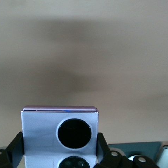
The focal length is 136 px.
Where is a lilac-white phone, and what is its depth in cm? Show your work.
Position in the image: (59, 140)
Edge pixels: (23, 136), (96, 136)
Apparent size = 96 - 23 = 73 px
Physical size ≈ 7.3 cm
Depth = focal length * physical size / apparent size = 136 * 7.3 / 73 = 13.6 cm
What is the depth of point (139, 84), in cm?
29.5
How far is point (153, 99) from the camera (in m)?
0.315
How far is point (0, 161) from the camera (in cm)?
9.7
